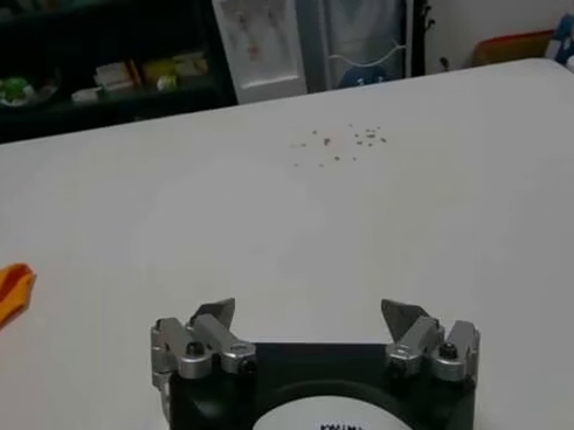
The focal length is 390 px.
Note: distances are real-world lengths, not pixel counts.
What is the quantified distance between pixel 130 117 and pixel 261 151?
68.63 inches

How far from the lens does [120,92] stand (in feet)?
5.837

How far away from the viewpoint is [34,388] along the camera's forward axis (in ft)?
0.953

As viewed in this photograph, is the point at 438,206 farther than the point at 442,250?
Yes

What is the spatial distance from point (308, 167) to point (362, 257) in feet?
0.511

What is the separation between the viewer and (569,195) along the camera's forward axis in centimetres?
34.4

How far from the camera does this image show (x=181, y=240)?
0.393 meters

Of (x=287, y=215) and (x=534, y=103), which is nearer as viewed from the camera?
(x=287, y=215)

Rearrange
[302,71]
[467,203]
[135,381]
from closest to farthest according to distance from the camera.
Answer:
[135,381] → [467,203] → [302,71]

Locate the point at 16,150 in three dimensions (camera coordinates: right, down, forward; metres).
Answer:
(-0.450, -0.108, 0.644)

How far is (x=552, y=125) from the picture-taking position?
0.430 meters

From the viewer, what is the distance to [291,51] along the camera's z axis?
1.514 meters

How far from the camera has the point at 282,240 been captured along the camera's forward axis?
1.204ft

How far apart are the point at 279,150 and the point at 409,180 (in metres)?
0.171

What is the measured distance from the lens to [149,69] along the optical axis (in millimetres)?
1811

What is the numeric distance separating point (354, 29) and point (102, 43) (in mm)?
1181

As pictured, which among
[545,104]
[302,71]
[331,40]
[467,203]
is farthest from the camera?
[331,40]

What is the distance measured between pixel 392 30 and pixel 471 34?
0.378m

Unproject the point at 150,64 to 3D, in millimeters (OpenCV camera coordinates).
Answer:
(-636, -698, 1804)

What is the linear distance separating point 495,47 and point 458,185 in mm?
1749

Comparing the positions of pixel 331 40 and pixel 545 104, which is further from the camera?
pixel 331 40

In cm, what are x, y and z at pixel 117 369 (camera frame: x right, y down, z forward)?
(-12.8, 11.7, 29.1)

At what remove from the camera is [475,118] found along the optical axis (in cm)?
47.0
